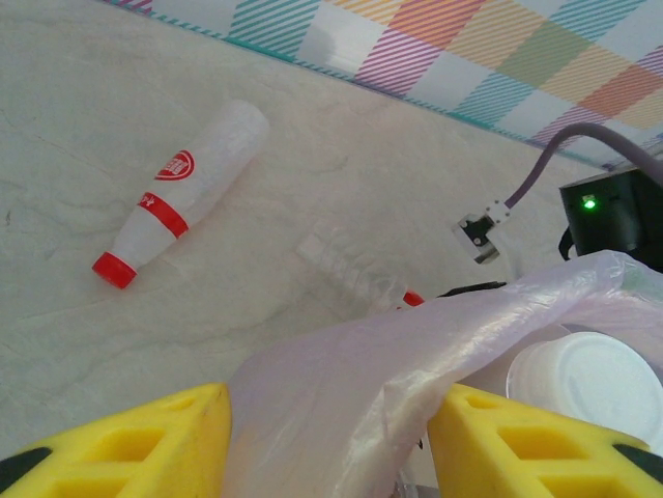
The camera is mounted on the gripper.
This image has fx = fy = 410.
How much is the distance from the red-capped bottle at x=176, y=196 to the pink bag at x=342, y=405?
30.1 cm.
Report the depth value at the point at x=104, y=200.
35.9 cm.
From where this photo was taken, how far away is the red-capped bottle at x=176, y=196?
34.0 cm.
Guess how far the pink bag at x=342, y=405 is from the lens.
7.7 cm.
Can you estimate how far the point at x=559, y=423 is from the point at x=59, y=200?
39.0 cm.
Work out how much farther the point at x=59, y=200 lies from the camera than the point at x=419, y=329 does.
25.3 cm.
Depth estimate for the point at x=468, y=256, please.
52.8 cm.
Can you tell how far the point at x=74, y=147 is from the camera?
36.4 cm.
